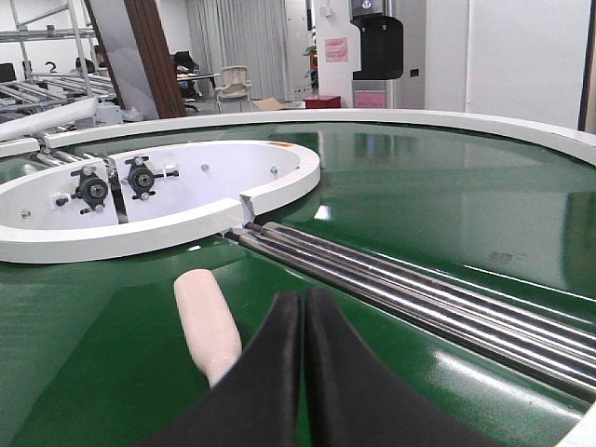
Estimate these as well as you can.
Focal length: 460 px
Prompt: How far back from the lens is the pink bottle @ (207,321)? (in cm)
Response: 35.8 centimetres or so.

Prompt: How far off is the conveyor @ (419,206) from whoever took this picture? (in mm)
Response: About 732 millimetres from the camera.

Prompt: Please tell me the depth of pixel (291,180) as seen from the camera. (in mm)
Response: Maybe 781 millimetres.

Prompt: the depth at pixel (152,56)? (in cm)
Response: Roughly 202.0 centimetres from the viewpoint.

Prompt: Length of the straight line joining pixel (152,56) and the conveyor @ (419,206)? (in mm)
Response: Around 1663 millimetres.

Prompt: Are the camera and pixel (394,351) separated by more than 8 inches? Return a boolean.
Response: true

